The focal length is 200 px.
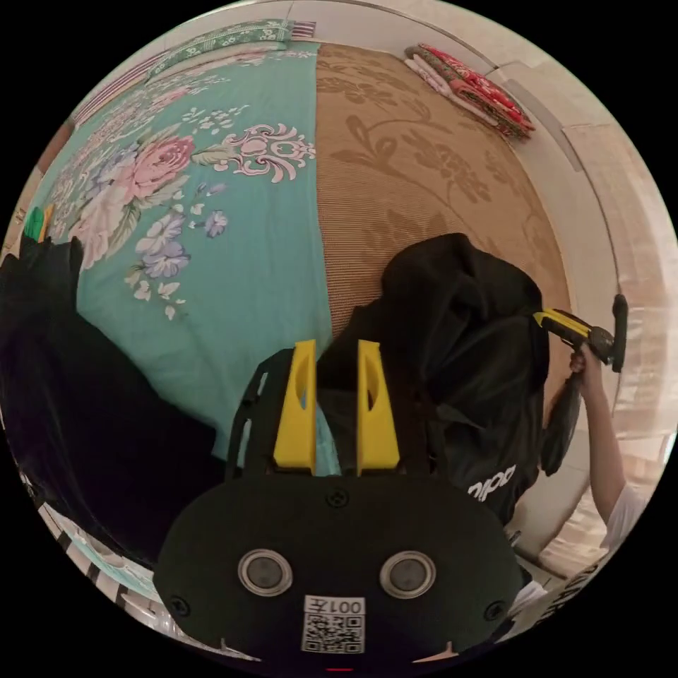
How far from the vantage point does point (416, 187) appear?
27.4 cm

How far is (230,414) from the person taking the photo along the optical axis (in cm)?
19.2

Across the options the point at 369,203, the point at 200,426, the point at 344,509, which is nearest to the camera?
the point at 344,509

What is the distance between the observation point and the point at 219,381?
18.8cm

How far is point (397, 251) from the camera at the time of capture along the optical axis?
26.0cm

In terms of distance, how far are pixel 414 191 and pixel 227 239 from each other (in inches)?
12.13

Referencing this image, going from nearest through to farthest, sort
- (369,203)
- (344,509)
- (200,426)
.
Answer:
(344,509), (200,426), (369,203)

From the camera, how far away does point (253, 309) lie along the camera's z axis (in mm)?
199

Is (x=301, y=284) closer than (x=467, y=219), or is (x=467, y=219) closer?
(x=301, y=284)

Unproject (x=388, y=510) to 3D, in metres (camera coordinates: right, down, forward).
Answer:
(0.013, 0.046, 0.044)

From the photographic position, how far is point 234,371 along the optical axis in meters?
0.193

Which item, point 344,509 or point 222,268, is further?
point 222,268

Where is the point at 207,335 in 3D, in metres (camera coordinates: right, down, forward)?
(-0.144, -0.010, 0.183)

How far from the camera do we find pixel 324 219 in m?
0.227

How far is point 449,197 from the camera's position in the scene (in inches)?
11.60

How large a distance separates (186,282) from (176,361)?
88mm

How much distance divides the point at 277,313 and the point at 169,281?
0.452 feet

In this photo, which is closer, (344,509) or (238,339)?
(344,509)

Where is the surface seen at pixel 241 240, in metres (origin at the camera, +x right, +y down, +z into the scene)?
(-0.117, -0.121, 0.194)

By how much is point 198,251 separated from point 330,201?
18.1 centimetres

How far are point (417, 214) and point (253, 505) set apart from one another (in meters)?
0.378

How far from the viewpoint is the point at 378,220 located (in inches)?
9.92

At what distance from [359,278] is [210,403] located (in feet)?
0.752
